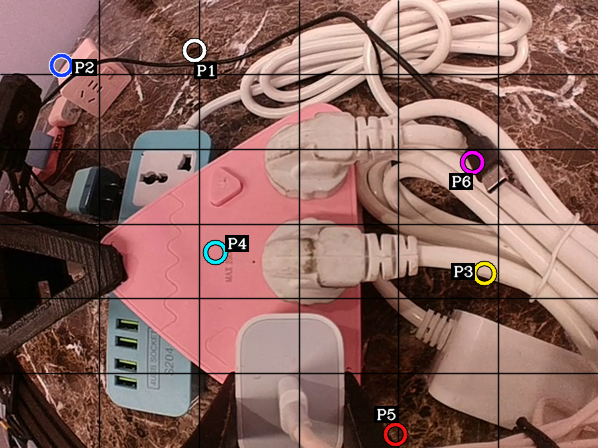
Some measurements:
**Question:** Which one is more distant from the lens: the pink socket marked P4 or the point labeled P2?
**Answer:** the point labeled P2

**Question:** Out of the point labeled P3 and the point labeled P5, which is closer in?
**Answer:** the point labeled P3

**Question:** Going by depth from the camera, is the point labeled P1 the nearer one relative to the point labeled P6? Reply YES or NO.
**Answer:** NO

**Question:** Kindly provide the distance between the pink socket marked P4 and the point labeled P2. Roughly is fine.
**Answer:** 658 millimeters

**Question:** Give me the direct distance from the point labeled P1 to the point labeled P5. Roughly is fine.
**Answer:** 326 millimeters

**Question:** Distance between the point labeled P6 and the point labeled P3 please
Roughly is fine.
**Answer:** 39 millimeters

